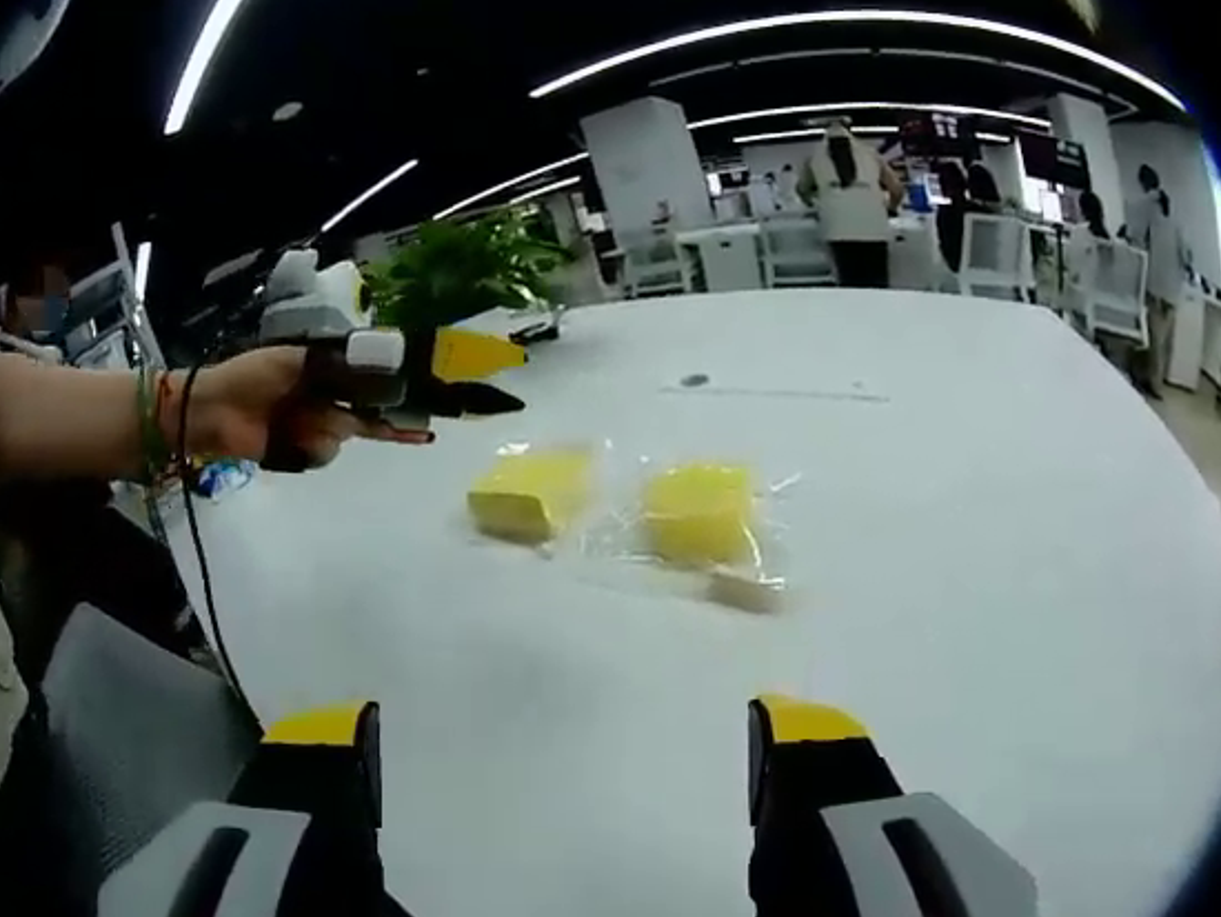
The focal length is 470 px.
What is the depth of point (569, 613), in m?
0.311
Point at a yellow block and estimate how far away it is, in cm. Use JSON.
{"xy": [695, 502], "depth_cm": 31.1}
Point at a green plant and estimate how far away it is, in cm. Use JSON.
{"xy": [462, 269], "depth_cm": 74.6}
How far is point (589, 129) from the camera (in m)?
4.408
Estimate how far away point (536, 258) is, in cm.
80.0
